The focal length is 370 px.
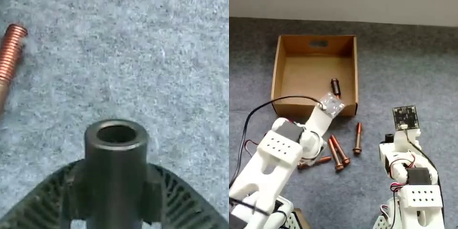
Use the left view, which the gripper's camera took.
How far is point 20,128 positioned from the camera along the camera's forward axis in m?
0.17

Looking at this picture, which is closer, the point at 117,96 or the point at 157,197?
the point at 157,197

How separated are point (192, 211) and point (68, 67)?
0.336 ft

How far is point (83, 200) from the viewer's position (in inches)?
4.50

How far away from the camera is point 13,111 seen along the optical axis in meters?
0.18

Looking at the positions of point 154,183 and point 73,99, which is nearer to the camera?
point 154,183

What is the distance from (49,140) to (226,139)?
0.265ft

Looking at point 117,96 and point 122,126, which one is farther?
point 117,96

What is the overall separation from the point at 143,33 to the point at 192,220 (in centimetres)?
10.8

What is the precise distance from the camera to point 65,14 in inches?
7.21

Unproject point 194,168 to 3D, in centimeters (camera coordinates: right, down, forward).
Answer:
(3.6, 2.4, 17.0)

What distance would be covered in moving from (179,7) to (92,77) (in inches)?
2.17

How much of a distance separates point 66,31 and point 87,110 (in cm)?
4.0

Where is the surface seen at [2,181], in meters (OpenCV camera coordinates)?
(-0.049, 0.029, 0.171)

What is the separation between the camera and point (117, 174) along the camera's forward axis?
105 millimetres

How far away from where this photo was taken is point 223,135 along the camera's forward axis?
6.77 inches

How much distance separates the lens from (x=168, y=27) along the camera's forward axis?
0.18 m

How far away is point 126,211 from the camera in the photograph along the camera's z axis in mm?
112

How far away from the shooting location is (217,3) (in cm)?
18.2

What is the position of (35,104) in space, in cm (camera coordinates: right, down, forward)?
(-3.6, -0.5, 17.6)

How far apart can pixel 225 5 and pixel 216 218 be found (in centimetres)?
12.2
